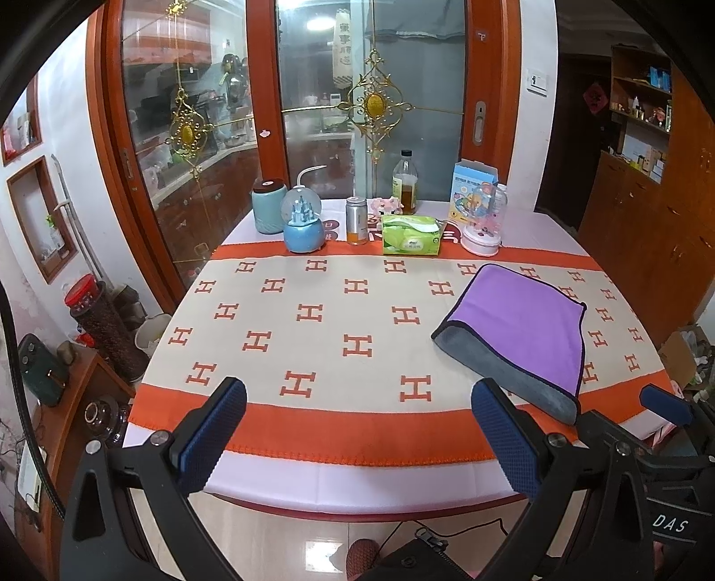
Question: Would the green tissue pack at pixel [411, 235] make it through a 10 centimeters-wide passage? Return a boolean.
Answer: false

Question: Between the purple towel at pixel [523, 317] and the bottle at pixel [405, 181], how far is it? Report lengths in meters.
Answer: 0.504

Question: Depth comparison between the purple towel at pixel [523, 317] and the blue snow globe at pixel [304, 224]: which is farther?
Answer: blue snow globe

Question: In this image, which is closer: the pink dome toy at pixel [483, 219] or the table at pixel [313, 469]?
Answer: table

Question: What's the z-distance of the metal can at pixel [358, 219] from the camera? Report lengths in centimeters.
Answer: 64.7

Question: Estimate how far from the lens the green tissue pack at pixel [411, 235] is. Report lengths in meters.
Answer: 0.607

